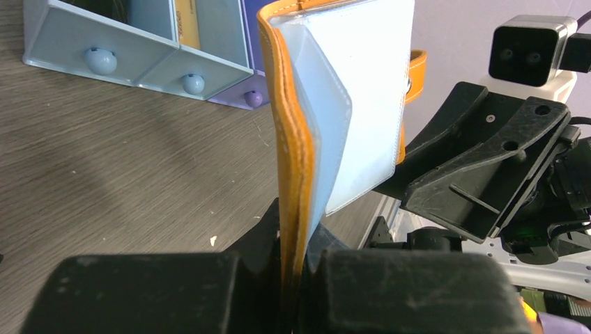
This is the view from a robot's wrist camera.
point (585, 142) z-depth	0.238 meters
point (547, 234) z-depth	0.274 meters
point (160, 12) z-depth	0.226 meters
